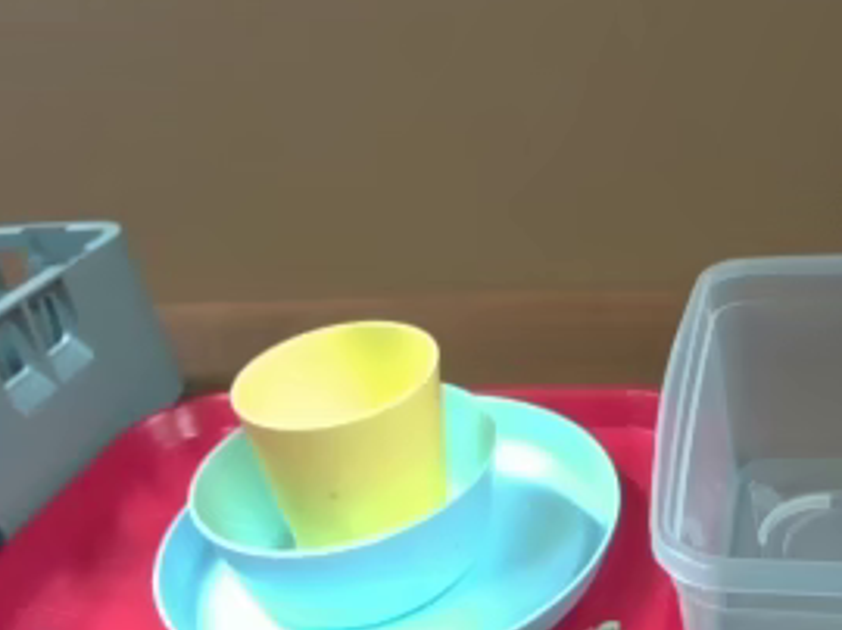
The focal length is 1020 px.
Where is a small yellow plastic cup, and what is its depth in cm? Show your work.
Location: (360, 466)
Edges: (261, 460), (438, 401)
Apparent size = sqrt((438 - 261)**2 + (460 - 401)**2) = 187 px
Real size ~ 6.2 cm
Depth = focal length * real size / apparent size = 1020 * 6.2 / 187 = 33.8 cm
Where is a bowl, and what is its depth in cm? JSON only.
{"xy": [360, 584], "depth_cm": 34.6}
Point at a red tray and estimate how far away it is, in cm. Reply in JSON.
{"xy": [67, 581], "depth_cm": 42.0}
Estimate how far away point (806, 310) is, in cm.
38.3
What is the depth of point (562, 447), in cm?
44.0
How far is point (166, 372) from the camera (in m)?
0.543
